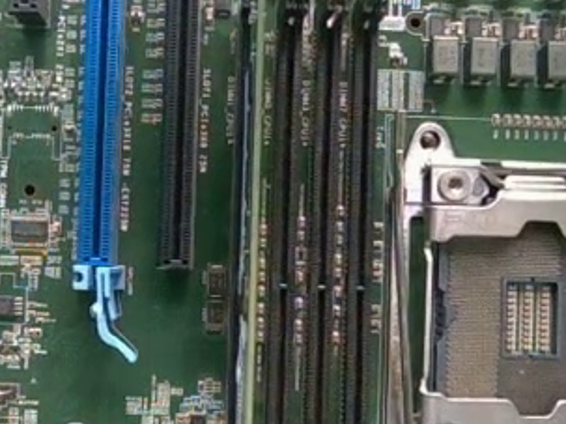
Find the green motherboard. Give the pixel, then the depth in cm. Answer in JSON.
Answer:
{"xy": [42, 172], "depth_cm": 19.4}

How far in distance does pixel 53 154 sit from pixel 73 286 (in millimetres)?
36

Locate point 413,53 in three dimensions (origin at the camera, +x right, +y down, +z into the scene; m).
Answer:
(0.035, -0.043, 0.207)

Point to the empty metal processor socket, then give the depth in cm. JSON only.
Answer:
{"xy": [540, 307], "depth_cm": 20.3}

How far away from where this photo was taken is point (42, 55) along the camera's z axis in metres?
0.197

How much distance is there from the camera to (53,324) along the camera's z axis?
19.1cm

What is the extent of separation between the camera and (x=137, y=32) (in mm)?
200

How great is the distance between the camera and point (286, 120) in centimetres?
20.1

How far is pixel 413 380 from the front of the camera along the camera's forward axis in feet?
0.650

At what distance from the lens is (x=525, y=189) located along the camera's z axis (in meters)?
0.200

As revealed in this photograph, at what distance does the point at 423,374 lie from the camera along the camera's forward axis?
198mm

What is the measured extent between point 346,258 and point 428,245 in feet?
0.071

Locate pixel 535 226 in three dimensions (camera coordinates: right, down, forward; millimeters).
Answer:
(68, 4, 203)

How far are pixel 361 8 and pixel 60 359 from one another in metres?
0.122

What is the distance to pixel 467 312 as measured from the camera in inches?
7.88

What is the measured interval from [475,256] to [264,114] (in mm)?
68
